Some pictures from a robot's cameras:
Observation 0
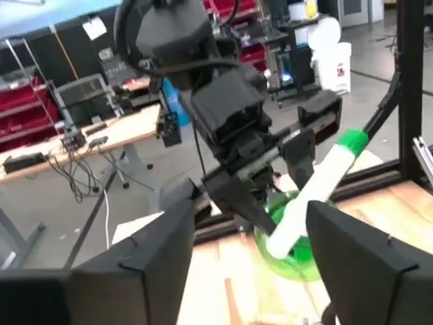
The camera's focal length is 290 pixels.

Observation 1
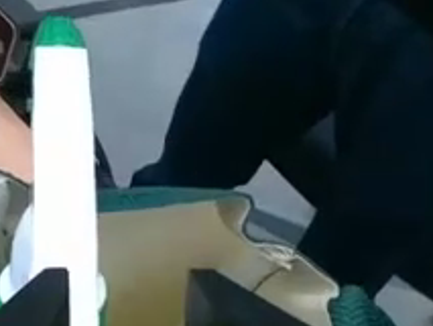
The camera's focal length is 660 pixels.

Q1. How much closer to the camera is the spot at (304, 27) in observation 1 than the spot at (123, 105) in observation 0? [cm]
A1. 169.8 centimeters.

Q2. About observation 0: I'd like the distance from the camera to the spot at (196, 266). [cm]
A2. Approx. 62.7 centimeters.

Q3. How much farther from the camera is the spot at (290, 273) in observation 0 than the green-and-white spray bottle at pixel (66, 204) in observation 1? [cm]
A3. 10.4 centimeters.

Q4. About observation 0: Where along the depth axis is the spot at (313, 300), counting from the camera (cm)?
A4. Approx. 47.7 centimeters.

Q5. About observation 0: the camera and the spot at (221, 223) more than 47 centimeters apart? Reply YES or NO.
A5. YES.

